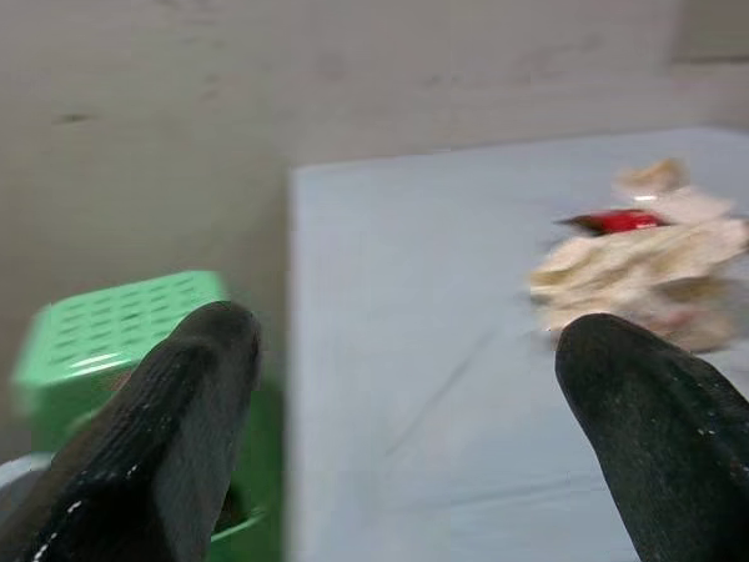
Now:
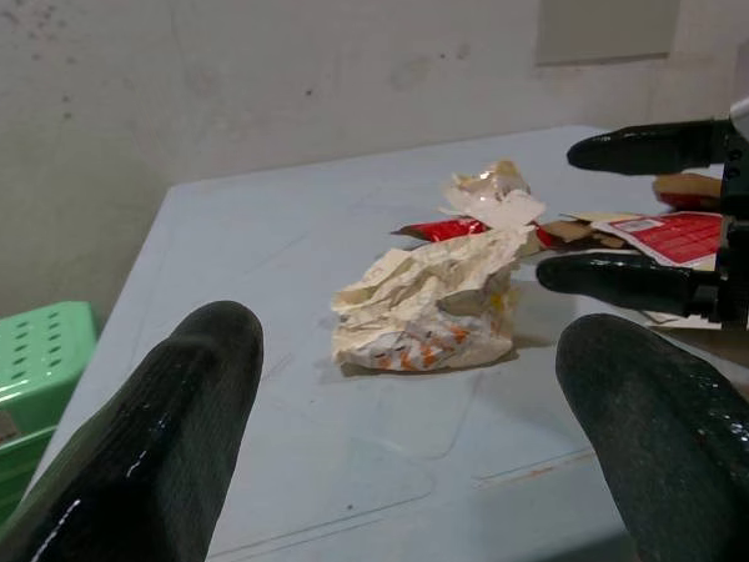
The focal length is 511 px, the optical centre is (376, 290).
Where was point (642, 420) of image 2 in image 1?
on the gripper
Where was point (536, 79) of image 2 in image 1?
[665, 77]
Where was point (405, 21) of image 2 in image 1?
[536, 15]
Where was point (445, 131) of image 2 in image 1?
[565, 127]
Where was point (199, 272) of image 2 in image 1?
[363, 248]
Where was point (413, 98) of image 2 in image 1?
[537, 92]
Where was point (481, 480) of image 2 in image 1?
hidden
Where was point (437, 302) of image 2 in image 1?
[650, 288]
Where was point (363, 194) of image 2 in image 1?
[495, 184]
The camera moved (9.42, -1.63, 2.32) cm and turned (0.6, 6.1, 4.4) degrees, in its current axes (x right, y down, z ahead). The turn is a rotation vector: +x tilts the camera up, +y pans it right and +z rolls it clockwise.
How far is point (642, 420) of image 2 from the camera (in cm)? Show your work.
Match in image 1: it moves with the camera, so can't triangulate
Estimated depth ≈ 7.5 cm
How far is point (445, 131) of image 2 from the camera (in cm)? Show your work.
Match in image 1: (565, 127)
Lens distortion: small
Corrected for the turn = (565, 127) rotated by (-0.6, -6.1, -4.4) degrees = (493, 126)
Shift in x = 493 - 445 = 48 px
Pixels from centre = 493 - 376 = 117 px
Depth = (focal length · move right - pixels from centre · move ahead) / shift = (511 · 9.42 - 117 · 2.32) / 48 = (4813.62 - 271.44) / 48 = 4542.18 / 48 = 94.6 cm
